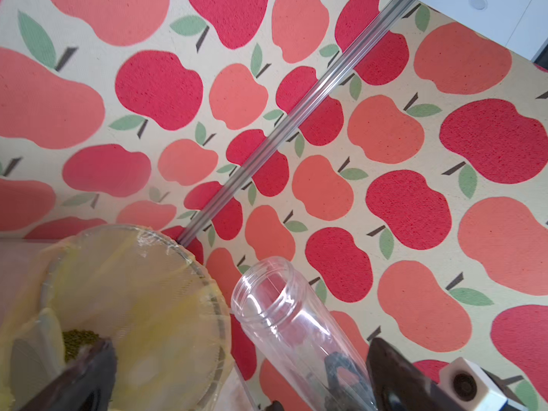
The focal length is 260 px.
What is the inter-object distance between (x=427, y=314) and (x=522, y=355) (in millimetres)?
151

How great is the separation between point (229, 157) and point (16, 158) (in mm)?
484

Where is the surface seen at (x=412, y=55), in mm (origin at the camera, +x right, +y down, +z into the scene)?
(339, -351, 691)

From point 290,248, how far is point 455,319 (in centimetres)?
38.5

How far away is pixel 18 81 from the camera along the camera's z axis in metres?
0.318

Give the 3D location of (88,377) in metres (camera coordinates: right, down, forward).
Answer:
(-0.057, 0.049, 0.071)

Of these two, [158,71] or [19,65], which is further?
[158,71]

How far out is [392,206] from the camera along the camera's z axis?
26.04 inches

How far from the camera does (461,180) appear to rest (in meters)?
0.614

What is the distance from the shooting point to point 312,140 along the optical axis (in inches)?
30.22

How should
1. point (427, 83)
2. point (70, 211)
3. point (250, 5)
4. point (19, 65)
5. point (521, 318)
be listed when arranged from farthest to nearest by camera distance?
point (427, 83)
point (521, 318)
point (70, 211)
point (250, 5)
point (19, 65)

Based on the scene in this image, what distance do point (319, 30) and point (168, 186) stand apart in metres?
0.528

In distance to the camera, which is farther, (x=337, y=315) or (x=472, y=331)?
(x=337, y=315)

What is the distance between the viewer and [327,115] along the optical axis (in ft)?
2.492

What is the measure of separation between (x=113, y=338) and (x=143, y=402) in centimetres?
16.6

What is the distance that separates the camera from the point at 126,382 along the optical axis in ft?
1.117

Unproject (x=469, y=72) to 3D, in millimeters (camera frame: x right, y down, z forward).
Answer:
(432, -279, 635)

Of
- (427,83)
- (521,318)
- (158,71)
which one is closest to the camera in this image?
(158,71)

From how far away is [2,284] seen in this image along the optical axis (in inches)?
15.37

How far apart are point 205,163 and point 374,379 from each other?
2.214ft

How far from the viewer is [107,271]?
0.351 m

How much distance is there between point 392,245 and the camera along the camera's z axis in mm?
650

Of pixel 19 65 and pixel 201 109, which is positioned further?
pixel 201 109
